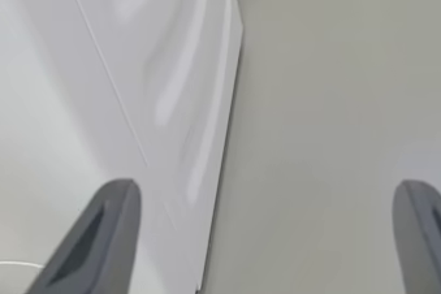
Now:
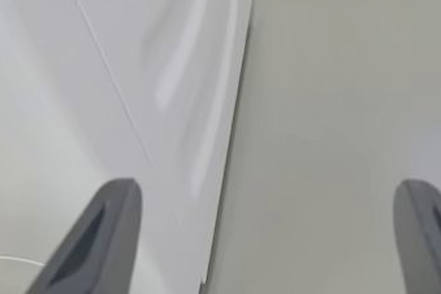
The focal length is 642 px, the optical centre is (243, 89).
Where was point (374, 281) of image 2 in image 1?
[357, 286]
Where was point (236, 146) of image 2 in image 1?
[229, 162]
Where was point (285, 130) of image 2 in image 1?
[275, 148]
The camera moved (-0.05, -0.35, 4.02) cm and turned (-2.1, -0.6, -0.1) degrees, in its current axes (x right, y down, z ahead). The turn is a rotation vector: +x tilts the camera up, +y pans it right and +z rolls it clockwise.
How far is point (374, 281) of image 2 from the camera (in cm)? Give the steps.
In image 1: (357, 286)
Lens distortion: small
Corrected for the turn = (357, 286) rotated by (2.1, 0.6, 0.1) degrees = (362, 261)
Shift in y = 261 - 281 = -20 px
Pixels from centre = 261 - 89 = 172 px
Depth = (focal length * move down - pixels from centre * move ahead) / shift = (642 * (-0.35) - 172 * 4.02) / (-20) = (-224.7 - 691.44) / (-20) = -916.14 / (-20) = 45.8 cm
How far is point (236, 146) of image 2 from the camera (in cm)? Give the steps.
In image 1: (229, 162)
Lens distortion: small
Corrected for the turn = (229, 162) rotated by (2.1, 0.6, 0.1) degrees = (236, 138)
Shift in y = 138 - 146 = -8 px, too small to triangulate
Estimated depth ≈ 59.1 cm
